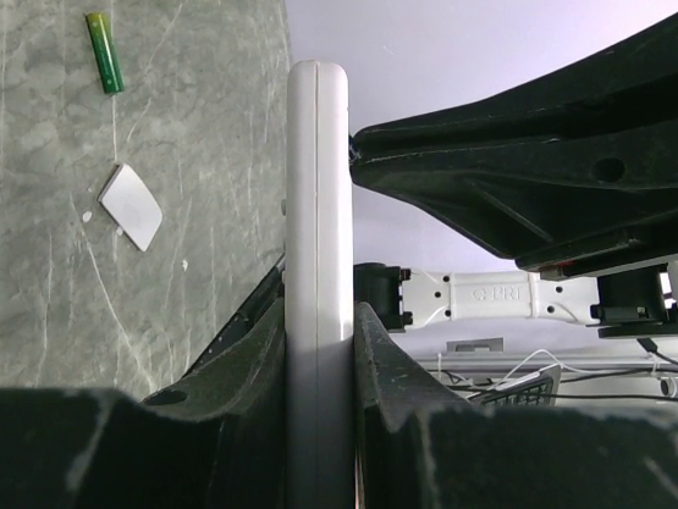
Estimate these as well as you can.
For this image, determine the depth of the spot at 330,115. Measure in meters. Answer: 0.119
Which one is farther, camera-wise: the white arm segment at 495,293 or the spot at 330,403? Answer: white arm segment at 495,293
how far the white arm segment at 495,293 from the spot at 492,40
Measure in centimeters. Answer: 41.4
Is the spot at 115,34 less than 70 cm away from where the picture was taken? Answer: Yes
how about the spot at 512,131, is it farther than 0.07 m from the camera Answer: Yes
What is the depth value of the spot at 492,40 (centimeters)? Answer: 69.3
